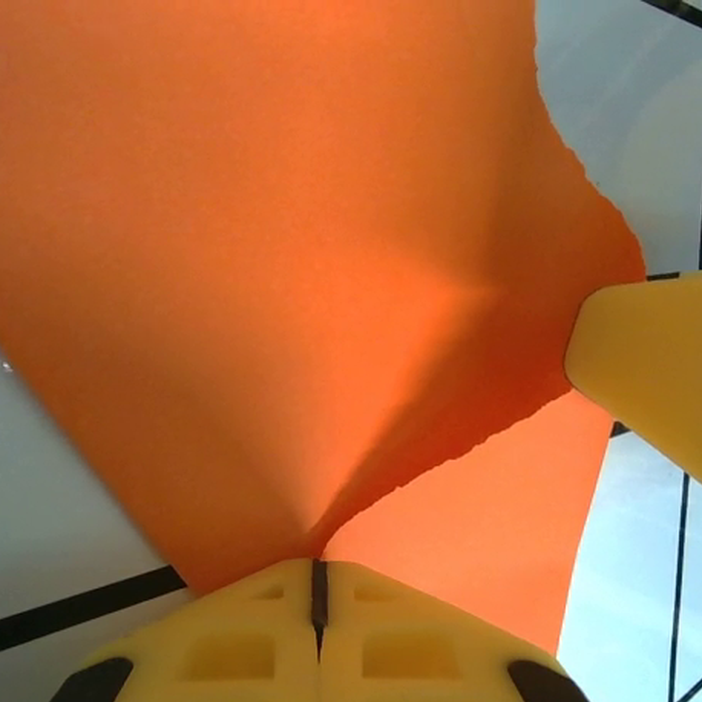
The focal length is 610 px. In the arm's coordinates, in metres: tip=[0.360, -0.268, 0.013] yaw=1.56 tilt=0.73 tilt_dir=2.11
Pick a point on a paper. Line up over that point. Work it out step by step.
Paper: pixel (253, 261)
Going straight down, the gripper lands at: (306, 583)
Error right in the picture ≈ -0.011 m
Error up in the picture ≈ 0.051 m
Picture right, in the arm's axes = (cos(yaw), sin(yaw)) = (cos(1.56), sin(1.56)) = (0.011, 1.000)
Picture up, in the arm's axes = (-sin(yaw), cos(yaw)) = (-1.000, 0.011)
Move = error right × picture right + error up × picture up = -0.011 × (0.011, 1.000) + 0.051 × (-1.000, 0.011) = (-0.051, -0.010) m
New position = tip + move = (0.360, -0.268) + (-0.051, -0.010) = (0.309, -0.278) m
Distance to move = √((-0.051)² + (-0.010)²) = 0.052 m
Lined up already (within 0.02 m)? 0.052 ≥ 0.02, so no
